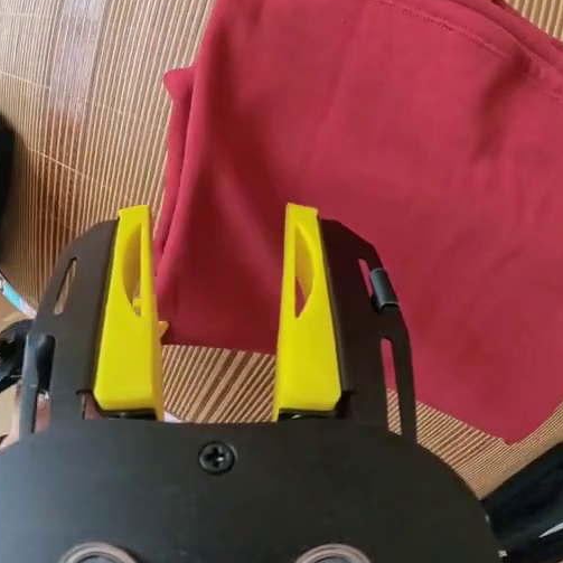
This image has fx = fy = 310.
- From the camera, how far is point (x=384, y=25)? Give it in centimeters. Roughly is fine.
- 16 cm.
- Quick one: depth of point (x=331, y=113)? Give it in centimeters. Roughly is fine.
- 19 cm.
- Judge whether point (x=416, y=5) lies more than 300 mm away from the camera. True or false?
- False.
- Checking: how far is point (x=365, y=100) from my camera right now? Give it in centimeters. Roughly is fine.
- 19 cm.
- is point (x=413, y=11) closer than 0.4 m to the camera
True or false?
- True.
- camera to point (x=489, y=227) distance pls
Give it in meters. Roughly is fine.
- 0.21 m.
